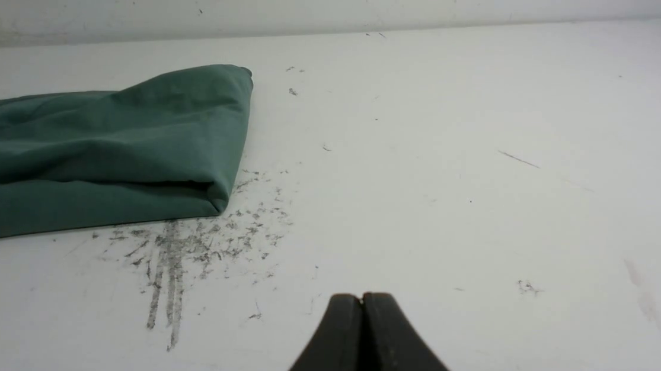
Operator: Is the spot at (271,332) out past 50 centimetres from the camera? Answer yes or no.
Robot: no
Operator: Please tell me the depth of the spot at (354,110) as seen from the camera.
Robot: 44.2 centimetres
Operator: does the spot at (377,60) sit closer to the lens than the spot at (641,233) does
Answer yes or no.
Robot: no
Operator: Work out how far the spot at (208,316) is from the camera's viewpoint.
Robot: 25.7 centimetres
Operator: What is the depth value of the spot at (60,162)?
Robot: 33.1 centimetres
